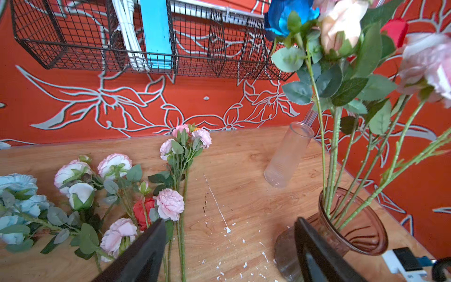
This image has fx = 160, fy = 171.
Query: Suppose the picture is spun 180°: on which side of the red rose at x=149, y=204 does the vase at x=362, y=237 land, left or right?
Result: Left.
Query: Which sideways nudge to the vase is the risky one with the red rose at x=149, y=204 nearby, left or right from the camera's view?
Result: Left.
